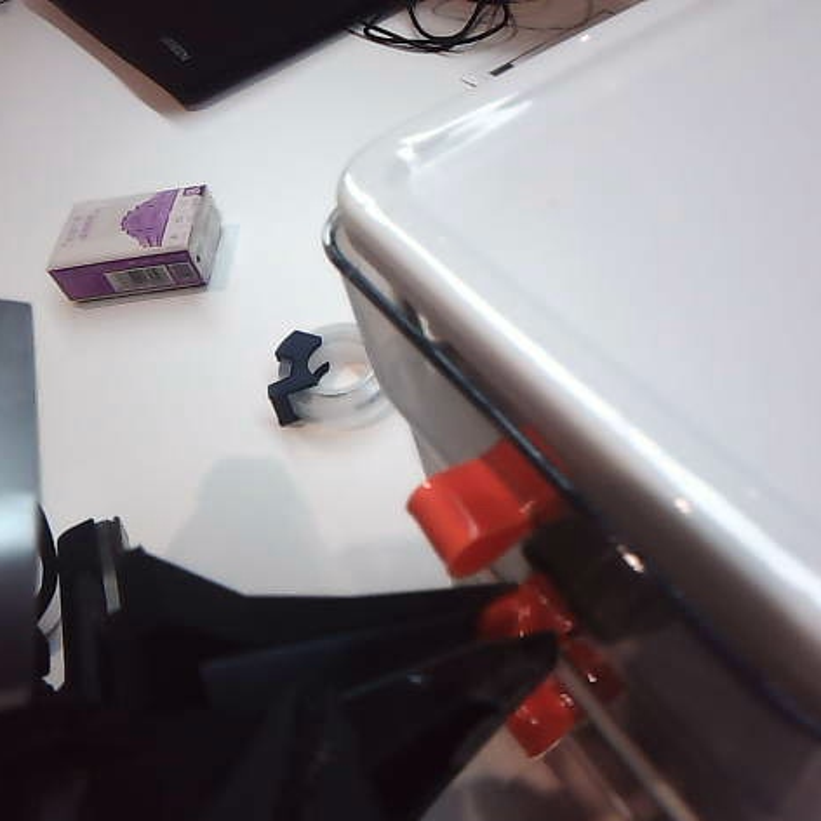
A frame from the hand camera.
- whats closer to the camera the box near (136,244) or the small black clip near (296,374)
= small black clip
